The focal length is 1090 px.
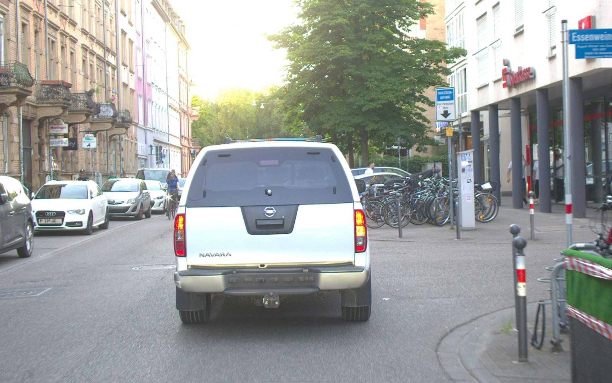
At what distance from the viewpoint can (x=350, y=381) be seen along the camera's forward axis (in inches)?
314

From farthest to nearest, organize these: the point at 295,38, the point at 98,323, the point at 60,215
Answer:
the point at 295,38
the point at 60,215
the point at 98,323

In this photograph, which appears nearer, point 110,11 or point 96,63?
point 96,63

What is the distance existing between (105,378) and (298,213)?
2267 millimetres

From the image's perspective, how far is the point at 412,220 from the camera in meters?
27.8

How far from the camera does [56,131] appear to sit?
151ft

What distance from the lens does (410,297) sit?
1269cm

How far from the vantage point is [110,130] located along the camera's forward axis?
59.7m

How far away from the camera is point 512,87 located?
1272 inches

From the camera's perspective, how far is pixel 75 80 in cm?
5107

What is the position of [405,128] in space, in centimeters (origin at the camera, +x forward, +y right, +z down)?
(4320, 400, -231)

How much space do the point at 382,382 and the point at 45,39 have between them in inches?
1523

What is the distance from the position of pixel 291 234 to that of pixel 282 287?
1.56 ft

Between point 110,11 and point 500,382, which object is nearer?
point 500,382

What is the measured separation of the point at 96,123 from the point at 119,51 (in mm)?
9877

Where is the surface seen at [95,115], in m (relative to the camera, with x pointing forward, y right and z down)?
(49.99, -9.53, -3.29)

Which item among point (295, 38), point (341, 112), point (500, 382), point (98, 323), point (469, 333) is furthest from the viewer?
point (295, 38)

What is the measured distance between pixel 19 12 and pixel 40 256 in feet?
68.3

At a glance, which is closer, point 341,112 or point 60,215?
point 60,215

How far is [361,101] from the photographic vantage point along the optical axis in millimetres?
44144

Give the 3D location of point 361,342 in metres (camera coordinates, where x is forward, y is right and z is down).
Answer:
(9.72, 0.51, 1.37)

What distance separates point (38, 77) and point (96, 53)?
64.7 ft

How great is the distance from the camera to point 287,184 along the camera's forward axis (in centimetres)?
1104
